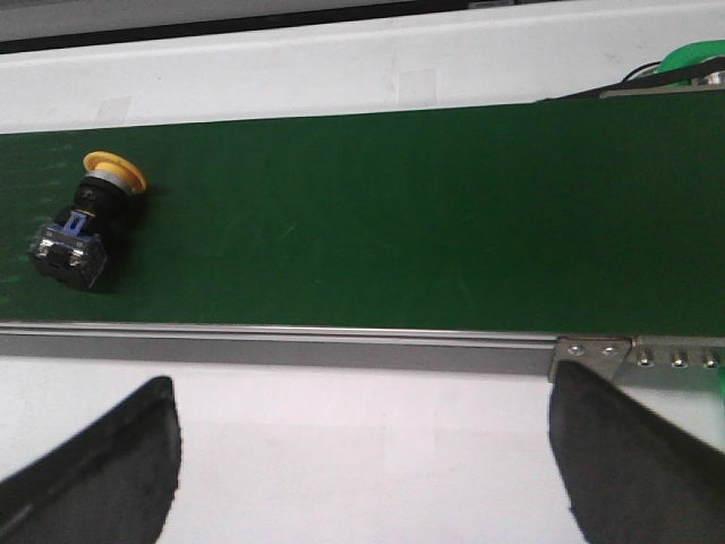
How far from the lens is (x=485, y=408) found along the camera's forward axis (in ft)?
1.085

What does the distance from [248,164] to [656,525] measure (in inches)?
12.53

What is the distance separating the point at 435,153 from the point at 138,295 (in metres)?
0.195

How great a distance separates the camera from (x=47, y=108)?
1.742ft

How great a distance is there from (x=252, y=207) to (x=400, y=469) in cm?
17.8

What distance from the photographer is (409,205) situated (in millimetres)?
323

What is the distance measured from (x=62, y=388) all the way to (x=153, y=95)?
269 millimetres

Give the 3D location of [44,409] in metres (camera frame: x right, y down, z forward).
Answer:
(-0.214, 0.103, 0.384)

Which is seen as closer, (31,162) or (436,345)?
(436,345)

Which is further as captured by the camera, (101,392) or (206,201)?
(101,392)

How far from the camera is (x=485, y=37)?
47.0 cm

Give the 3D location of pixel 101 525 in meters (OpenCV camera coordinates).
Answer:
(-0.037, 0.039, 0.082)

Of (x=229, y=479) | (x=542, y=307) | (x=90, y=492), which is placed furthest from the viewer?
(x=229, y=479)

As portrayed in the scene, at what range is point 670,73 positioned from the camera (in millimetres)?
341

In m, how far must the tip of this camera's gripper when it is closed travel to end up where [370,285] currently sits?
0.188

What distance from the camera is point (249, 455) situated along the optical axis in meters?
0.343

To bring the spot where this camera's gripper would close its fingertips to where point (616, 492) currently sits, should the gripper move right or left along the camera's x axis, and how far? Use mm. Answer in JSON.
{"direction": "right", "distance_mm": 38}

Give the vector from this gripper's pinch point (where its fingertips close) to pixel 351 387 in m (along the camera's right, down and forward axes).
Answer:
(-0.008, 0.049, 0.236)

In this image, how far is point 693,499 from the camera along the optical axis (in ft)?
0.225

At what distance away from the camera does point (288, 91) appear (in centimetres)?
48.3

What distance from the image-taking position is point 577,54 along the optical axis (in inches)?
17.42

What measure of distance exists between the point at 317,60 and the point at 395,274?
0.888ft

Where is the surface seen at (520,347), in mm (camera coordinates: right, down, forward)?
(83, 46, 288)

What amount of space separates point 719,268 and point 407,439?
188 millimetres

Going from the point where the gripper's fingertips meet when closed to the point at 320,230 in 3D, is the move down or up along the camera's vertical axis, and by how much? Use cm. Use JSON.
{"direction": "up", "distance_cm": 4.8}

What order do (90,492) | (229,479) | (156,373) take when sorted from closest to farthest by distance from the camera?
(90,492), (229,479), (156,373)

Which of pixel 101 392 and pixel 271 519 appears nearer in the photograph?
pixel 271 519
